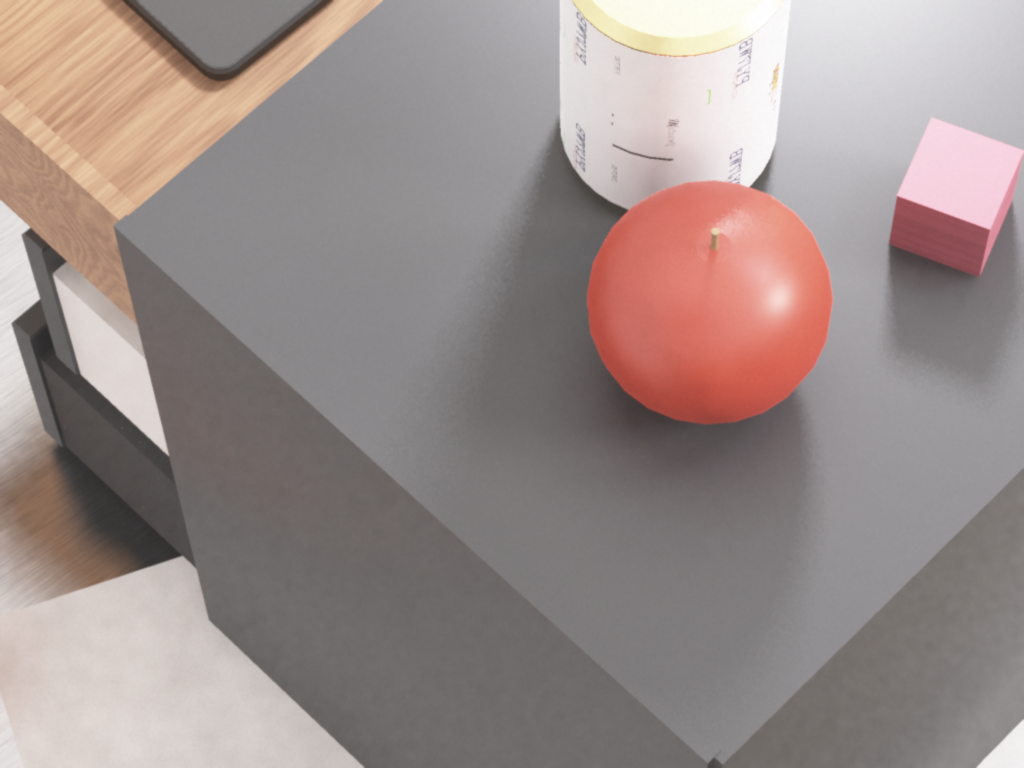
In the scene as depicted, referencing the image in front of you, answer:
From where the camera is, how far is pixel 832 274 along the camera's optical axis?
113.6cm

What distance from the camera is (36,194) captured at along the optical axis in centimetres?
123.9

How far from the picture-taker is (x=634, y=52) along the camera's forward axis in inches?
41.50

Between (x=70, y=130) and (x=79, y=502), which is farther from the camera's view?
(x=79, y=502)

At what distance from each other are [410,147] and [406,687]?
22.8 cm

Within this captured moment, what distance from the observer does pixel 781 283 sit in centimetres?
105.9

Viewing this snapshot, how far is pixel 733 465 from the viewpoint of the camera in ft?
3.623

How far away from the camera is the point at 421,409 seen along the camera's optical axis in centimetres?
111.5

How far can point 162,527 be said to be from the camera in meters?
1.455

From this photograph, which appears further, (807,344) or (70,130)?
(70,130)

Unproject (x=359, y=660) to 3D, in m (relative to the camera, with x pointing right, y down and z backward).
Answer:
(-0.059, 0.107, -1.304)

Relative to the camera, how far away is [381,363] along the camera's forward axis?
1123 millimetres

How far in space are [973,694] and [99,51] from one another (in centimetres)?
42.0

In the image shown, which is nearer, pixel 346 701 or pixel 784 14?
pixel 784 14

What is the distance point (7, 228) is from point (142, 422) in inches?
8.89

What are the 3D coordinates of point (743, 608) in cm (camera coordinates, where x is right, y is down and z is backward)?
(7.4, 7.2, -108.1)

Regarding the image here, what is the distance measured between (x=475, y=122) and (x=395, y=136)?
0.028m
